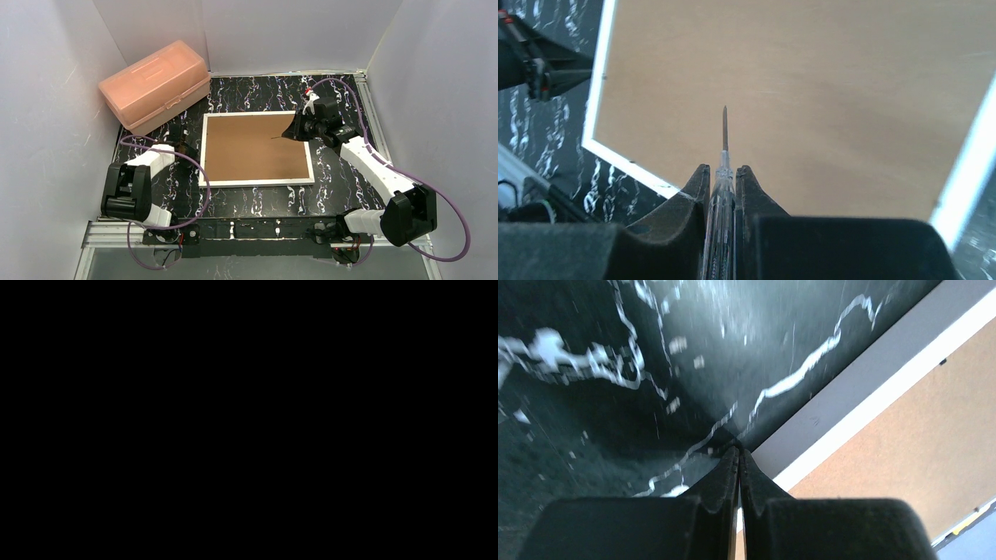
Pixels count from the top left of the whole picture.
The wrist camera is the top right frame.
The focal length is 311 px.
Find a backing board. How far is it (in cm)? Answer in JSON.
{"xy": [831, 67], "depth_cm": 26.8}
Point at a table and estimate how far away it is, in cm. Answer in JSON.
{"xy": [559, 131], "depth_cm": 52.1}
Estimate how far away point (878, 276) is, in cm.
3.0
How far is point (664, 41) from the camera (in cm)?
36.3
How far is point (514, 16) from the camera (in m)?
0.379
